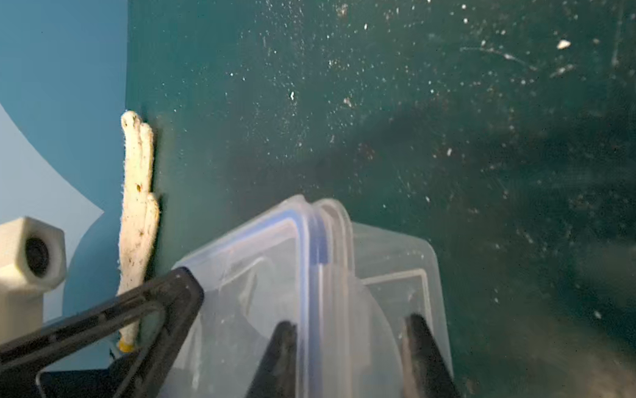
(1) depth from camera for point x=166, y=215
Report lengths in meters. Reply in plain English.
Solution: Point x=166, y=215 lies at roughly 0.412 m from the camera.
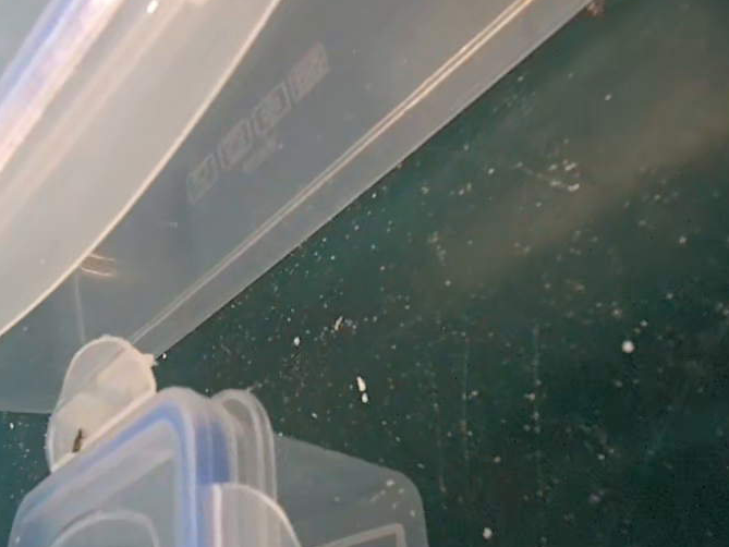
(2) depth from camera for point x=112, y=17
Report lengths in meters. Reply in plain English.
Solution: Point x=112, y=17 lies at roughly 0.108 m from the camera.
